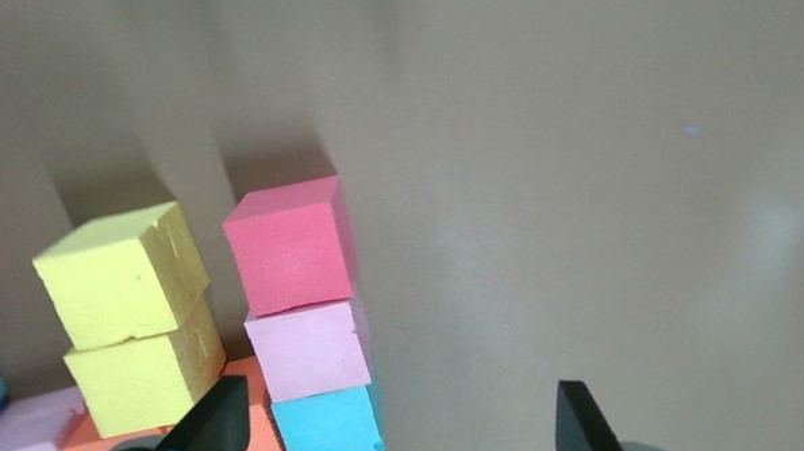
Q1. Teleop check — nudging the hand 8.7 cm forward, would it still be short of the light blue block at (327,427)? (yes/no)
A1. yes

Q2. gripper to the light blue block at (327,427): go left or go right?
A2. Left, as far as I can tell.

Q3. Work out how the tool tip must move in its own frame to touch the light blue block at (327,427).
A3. It's 5.9 cm left, 8.9 cm down and 15.7 cm forward.

